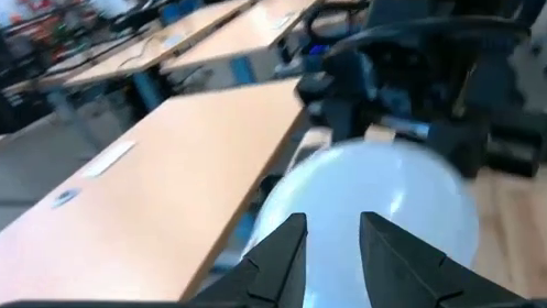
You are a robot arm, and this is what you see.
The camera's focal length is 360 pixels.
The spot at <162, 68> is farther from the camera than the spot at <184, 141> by one hundred seven centimetres.
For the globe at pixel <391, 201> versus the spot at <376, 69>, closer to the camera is the globe at pixel <391, 201>.
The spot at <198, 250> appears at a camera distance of sixty-seven centimetres.
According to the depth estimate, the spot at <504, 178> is fifty-four centimetres from the camera.
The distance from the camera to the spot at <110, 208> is ninety-two centimetres.
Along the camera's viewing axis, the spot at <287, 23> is two hundred eleven centimetres out.
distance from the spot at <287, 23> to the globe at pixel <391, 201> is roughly two hundred twelve centimetres
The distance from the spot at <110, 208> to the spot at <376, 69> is eighty-five centimetres.
